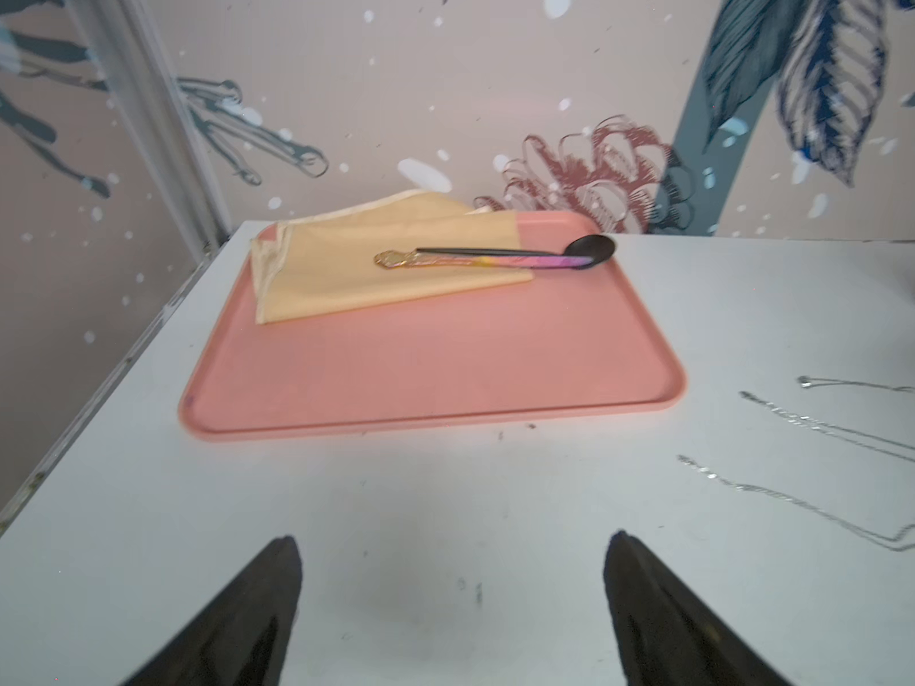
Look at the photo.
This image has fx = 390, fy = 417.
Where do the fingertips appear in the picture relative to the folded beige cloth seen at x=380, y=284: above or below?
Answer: below
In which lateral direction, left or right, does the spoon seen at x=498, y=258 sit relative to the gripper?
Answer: right
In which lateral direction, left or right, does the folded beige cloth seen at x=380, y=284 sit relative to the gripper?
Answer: left
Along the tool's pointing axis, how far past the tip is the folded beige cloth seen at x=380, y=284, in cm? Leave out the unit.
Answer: 28.9
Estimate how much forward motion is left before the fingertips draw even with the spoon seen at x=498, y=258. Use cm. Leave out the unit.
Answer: 33.0
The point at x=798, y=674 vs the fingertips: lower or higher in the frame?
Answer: lower
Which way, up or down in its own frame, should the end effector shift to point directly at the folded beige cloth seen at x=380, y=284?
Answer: down
